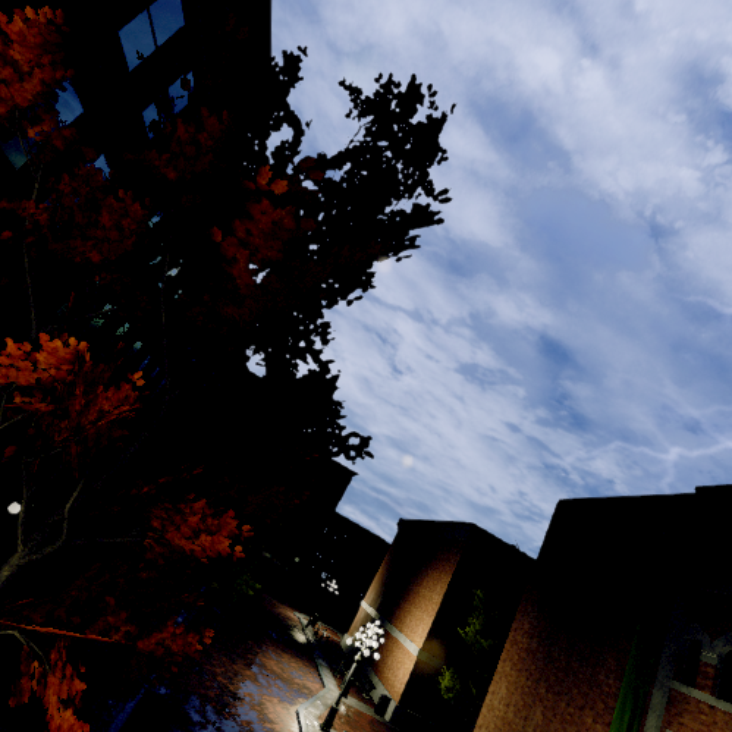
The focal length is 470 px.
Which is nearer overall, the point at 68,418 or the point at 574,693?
the point at 68,418

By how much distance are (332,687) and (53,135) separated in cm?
2603

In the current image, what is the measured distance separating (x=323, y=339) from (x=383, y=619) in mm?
28890

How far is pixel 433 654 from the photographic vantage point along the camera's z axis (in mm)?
23707

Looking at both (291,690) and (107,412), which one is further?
(291,690)

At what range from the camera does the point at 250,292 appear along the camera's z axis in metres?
5.55

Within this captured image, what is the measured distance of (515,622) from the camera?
17780mm

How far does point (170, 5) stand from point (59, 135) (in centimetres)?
683

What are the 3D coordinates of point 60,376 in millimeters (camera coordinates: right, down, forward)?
(-2899, 103, 4717)

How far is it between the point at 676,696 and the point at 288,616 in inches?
1233

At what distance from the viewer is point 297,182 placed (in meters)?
5.52

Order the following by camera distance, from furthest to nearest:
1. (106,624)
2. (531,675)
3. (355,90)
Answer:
(531,675), (355,90), (106,624)

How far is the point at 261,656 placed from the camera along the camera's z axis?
22.7 m

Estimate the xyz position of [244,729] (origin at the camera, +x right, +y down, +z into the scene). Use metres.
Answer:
(-3.66, 11.12, 14.38)

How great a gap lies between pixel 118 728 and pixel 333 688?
15.1 meters

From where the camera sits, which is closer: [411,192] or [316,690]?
[411,192]

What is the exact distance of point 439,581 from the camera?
1028 inches

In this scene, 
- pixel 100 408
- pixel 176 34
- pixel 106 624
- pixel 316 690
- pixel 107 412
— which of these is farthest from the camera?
pixel 316 690

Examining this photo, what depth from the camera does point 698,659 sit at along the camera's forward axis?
10792mm

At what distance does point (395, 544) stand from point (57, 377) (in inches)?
1428

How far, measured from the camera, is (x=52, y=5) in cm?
715

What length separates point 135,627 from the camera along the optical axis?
532 cm

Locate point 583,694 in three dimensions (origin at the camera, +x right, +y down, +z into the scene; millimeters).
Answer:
(6359, 9574, 13036)
